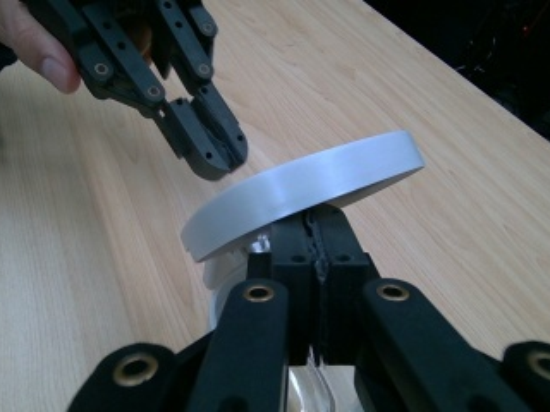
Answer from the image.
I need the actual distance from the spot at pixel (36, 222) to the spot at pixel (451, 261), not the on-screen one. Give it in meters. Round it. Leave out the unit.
0.32
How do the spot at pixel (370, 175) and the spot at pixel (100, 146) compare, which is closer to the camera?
spot at pixel (370, 175)
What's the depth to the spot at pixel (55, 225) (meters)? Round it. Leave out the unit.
0.26
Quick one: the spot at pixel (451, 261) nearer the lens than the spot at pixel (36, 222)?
no
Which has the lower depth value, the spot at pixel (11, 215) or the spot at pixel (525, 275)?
spot at pixel (11, 215)
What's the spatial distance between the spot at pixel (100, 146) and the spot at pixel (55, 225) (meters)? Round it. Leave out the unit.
0.09
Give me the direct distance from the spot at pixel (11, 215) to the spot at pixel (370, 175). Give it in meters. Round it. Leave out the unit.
0.26
